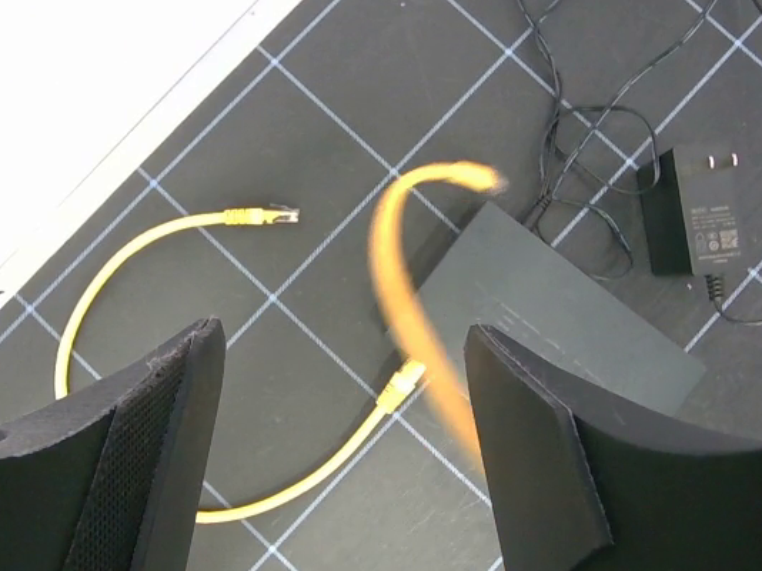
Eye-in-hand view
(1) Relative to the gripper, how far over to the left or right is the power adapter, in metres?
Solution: Right: 0.190 m
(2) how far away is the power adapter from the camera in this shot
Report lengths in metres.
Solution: ~0.305 m
